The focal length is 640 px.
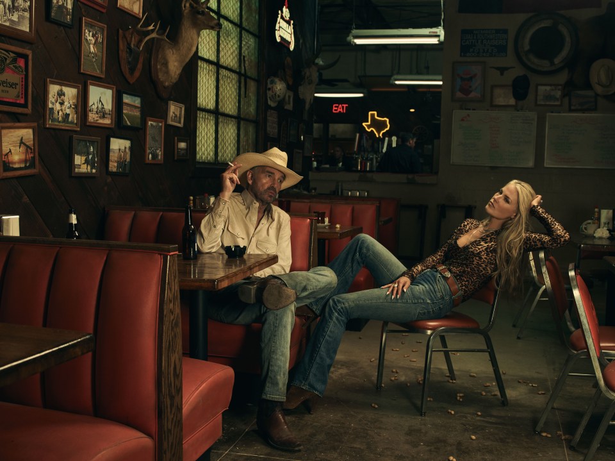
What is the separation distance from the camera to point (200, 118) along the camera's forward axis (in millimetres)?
5660

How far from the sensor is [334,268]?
3.77 metres

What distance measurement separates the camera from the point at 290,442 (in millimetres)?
2824

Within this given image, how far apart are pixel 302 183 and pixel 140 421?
7101 millimetres

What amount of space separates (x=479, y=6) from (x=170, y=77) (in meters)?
5.01

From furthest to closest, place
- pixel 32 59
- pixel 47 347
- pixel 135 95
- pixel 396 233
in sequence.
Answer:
pixel 396 233 → pixel 135 95 → pixel 32 59 → pixel 47 347

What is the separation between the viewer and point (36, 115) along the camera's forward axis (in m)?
3.43

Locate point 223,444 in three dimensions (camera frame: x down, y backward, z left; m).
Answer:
(0.96, -2.88, 0.38)

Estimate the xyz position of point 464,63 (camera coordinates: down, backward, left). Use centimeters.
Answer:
(-213, -820, -201)

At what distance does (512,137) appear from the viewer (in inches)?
319

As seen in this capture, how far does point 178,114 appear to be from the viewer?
503cm

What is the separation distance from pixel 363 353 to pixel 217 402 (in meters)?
2.26

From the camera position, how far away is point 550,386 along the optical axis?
150 inches

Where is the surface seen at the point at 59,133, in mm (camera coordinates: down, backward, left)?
(-548, -3629, 1402)

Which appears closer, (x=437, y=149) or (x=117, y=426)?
(x=117, y=426)

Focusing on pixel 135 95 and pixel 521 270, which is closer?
pixel 521 270

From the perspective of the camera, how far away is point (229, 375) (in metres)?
2.37

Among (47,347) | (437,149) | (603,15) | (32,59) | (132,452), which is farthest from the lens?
(437,149)

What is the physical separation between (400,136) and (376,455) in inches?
277

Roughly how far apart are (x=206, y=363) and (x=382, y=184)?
21.6 feet

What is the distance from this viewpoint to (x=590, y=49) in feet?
25.9

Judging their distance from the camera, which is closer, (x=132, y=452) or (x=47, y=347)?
(x=47, y=347)

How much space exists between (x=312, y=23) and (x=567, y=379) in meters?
6.46
